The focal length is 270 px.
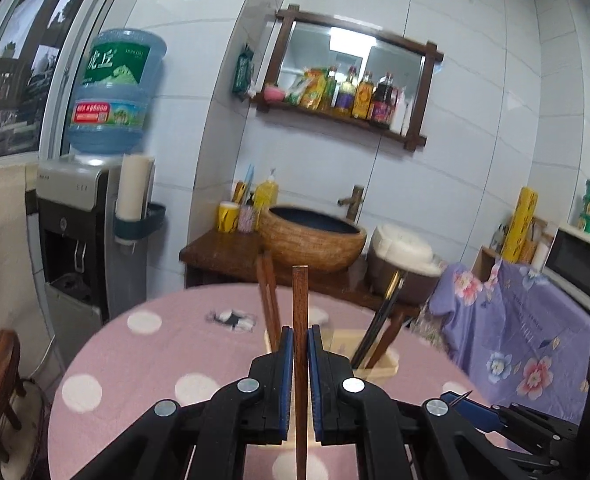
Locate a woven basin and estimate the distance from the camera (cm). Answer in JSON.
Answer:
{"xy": [314, 238], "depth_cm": 77.6}

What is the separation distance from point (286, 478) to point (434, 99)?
1.374 m

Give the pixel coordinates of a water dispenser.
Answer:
(85, 242)

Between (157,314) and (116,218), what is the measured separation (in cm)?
32.4

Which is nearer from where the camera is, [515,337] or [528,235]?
[515,337]

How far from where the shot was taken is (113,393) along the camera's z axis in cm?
26.9

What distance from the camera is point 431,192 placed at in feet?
3.667

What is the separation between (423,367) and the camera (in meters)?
0.488

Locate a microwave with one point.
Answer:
[585,264]

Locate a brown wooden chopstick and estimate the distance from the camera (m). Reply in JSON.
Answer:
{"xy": [299, 303], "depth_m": 0.126}

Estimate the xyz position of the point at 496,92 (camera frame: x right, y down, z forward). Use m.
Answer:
(1.011, -0.787, 0.925)

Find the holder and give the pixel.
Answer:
[379,365]

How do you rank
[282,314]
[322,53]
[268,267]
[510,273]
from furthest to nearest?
1. [322,53]
2. [510,273]
3. [282,314]
4. [268,267]

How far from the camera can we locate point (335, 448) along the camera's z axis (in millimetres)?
279

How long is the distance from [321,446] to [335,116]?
1056mm

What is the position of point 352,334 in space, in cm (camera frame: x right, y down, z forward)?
(7.0, 11.4, 30.9)

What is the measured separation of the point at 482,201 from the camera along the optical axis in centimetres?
109.4

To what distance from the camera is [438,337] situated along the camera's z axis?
760mm

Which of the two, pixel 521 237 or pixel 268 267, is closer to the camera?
pixel 268 267

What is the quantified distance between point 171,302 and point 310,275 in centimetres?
44.0

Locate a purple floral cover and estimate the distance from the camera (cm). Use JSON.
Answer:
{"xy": [520, 321], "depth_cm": 73.6}

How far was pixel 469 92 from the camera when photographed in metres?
0.955

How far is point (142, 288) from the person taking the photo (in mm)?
881
